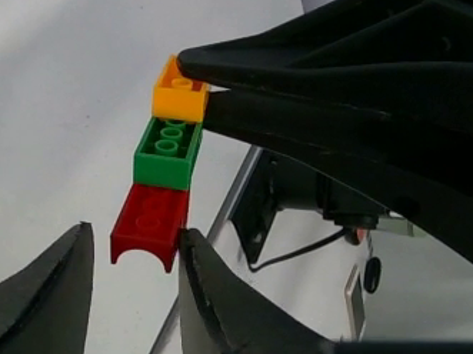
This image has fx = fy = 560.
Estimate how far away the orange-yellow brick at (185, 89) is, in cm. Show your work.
Actual size ≈ 1.6 cm
Endpoints: (155, 86), (208, 92)
Size in pixels = sqrt((208 - 155)^2 + (92 - 86)^2) = 53 px
Depth = focal length * actual size / size in pixels = 560 * 1.6 / 53 = 16.9 cm
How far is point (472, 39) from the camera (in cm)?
15.1
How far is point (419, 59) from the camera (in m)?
0.169
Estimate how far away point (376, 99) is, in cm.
14.9
